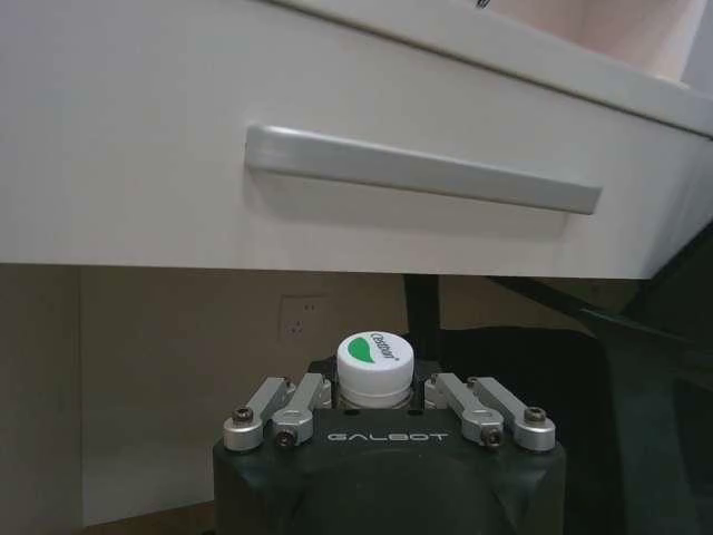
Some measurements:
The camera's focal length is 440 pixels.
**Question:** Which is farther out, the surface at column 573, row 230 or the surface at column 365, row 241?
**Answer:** the surface at column 573, row 230

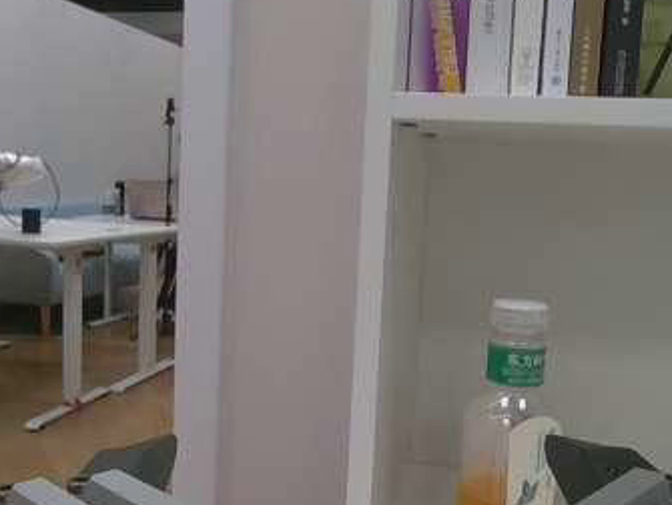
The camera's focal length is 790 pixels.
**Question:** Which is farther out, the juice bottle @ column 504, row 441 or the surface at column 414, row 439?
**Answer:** the surface at column 414, row 439

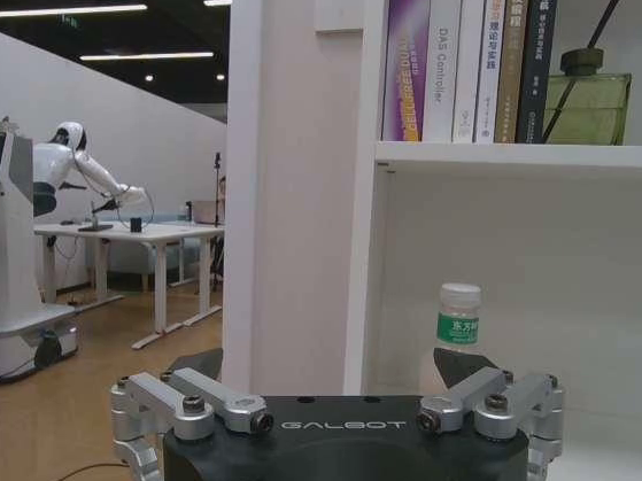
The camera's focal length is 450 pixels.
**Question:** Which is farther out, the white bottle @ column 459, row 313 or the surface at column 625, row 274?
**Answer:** the surface at column 625, row 274

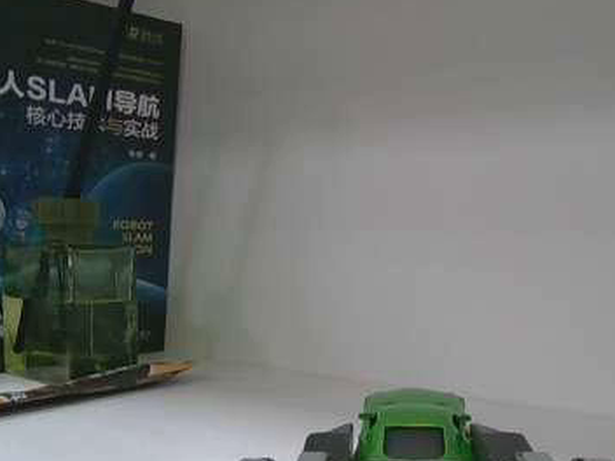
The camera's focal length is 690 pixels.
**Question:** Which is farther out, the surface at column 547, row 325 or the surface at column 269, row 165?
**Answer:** the surface at column 269, row 165

